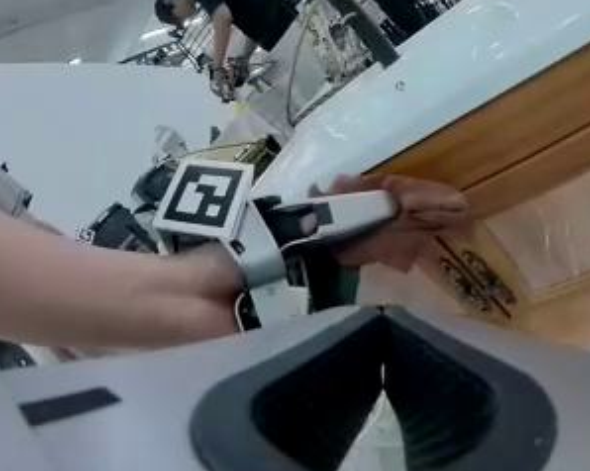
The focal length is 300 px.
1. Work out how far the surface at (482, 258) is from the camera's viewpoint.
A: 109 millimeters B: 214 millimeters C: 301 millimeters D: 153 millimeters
C
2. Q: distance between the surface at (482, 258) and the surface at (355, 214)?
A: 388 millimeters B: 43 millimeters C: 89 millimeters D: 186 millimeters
D
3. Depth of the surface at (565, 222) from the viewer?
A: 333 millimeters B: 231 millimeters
B
